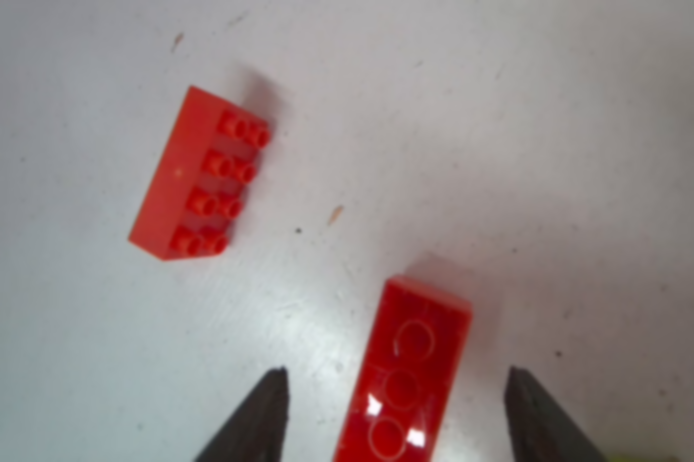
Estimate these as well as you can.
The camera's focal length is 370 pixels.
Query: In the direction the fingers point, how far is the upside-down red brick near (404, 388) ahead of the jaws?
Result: 2.1 cm.
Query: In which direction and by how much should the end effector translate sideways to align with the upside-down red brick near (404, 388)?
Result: Right 0.6 cm.
